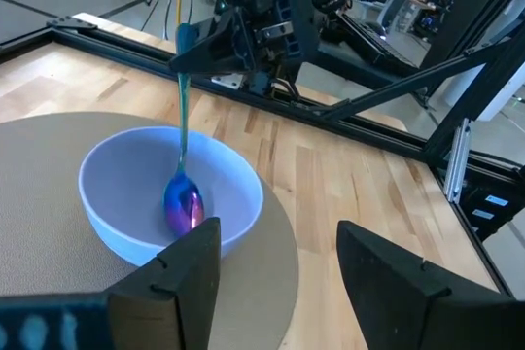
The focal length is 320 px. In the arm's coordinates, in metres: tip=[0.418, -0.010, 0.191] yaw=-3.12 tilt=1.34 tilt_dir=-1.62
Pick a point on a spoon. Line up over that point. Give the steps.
Spoon: pixel (182, 195)
Spot straight below the gripper: below the picture
Gap right in the picture: about -0.044 m
Gap up in the picture: about 0.152 m
Picture right, in the arm's axes = (cos(yaw), sin(yaw)) = (cos(-3.12), sin(-3.12)) = (-1.000, -0.022)
Picture up, in the arm's axes = (-sin(yaw), cos(yaw)) = (0.022, -1.000)
Move = gap right * picture right + gap up * picture up = -0.044 * (-1.000, -0.022) + 0.152 * (0.022, -1.000) = (0.047, -0.151) m
Goal = tip + move = (0.418, -0.010) + (0.047, -0.151) = (0.465, -0.161) m
Length of the move = sqrt(0.047^2 + (-0.151)^2) = 0.158 m
Lined up already (within 0.02 m)? 0.158 >= 0.02, so no
